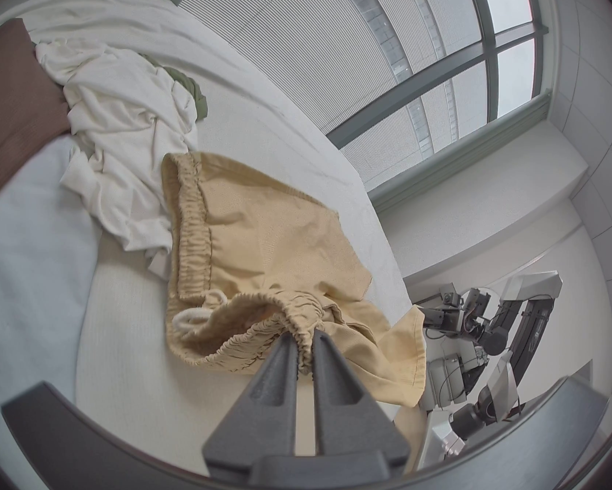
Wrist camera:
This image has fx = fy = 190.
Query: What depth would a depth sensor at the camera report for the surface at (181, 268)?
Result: 5.4 in
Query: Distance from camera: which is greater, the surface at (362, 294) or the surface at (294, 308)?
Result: the surface at (362, 294)
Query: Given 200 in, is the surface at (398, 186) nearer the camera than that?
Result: yes
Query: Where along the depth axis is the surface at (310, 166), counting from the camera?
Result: 22.5 in
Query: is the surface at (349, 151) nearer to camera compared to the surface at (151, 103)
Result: no
